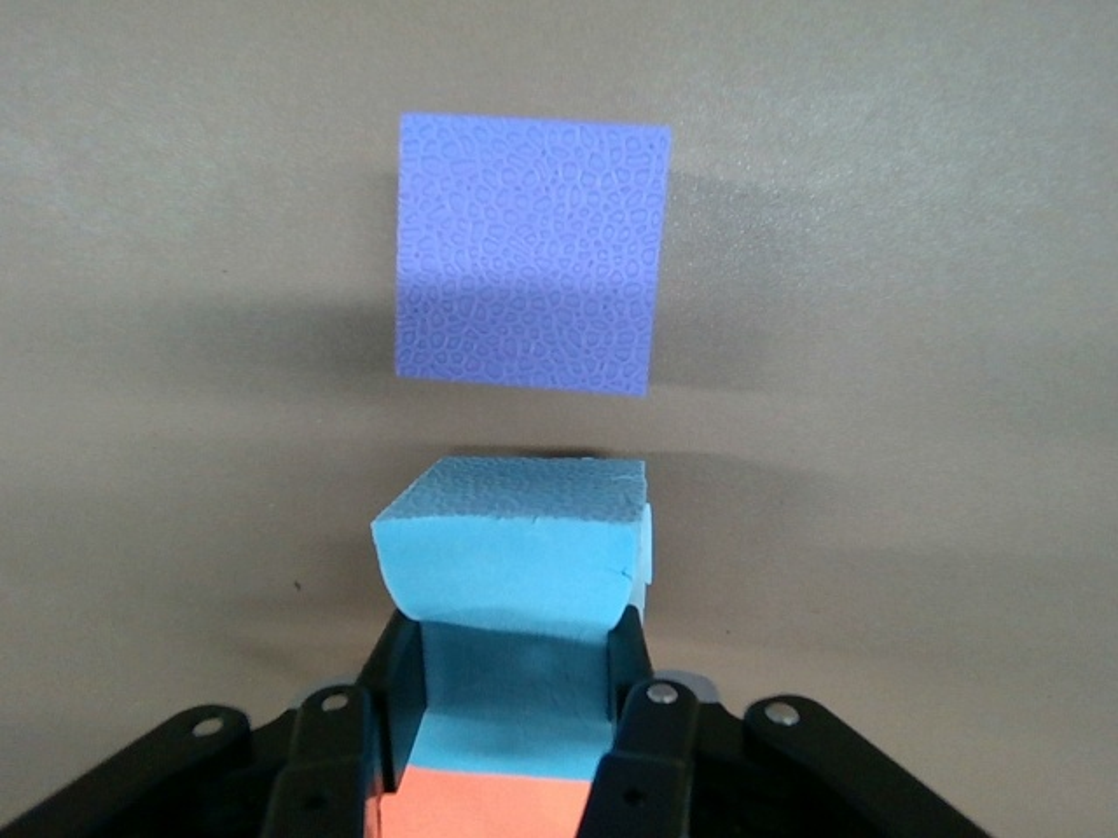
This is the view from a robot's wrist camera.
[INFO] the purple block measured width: 58 mm
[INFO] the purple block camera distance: 146 mm
